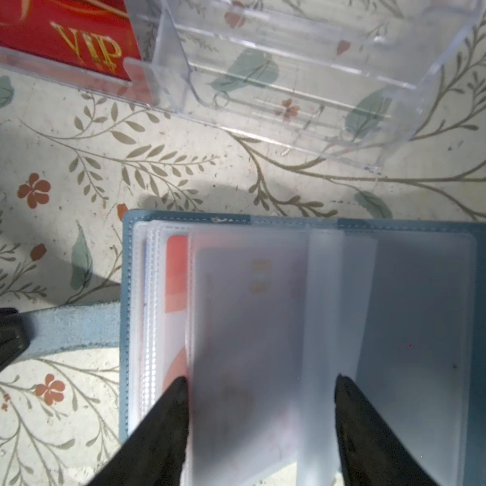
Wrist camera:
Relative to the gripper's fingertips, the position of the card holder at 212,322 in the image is higher.
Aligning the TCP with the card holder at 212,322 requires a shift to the left.
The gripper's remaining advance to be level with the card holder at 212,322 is 1.1 cm.
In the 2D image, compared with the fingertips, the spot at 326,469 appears lower.
